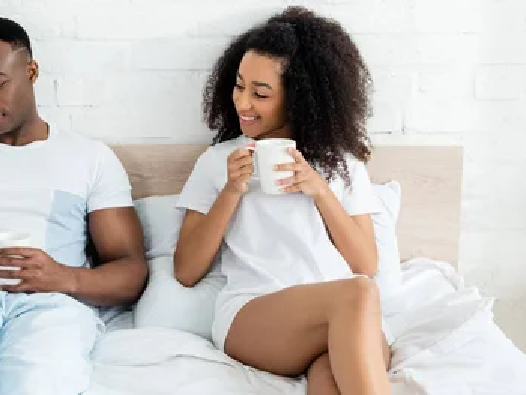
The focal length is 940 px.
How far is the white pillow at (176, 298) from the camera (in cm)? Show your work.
Edges: (135, 305), (212, 324)
Real size ≈ 15.2 cm
Size in pixels = sqrt((212 - 135)^2 + (324 - 305)^2) = 79 px
Distance from the camera = focal length * real size / size in pixels = 940 * 15.2 / 79 = 180.9 cm
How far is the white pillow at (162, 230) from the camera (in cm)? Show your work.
Edges: (158, 195), (158, 257)
Real size ≈ 13.3 cm
Size in pixels = 257 - 195 = 62 px
Distance from the camera = focal length * real size / size in pixels = 940 * 13.3 / 62 = 201.6 cm
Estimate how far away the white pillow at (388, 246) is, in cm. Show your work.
Edges: (387, 182), (386, 297)
Real size ≈ 23.1 cm
Size in pixels = sqrt((387 - 386)^2 + (297 - 182)^2) = 115 px
Distance from the camera = focal length * real size / size in pixels = 940 * 23.1 / 115 = 188.8 cm
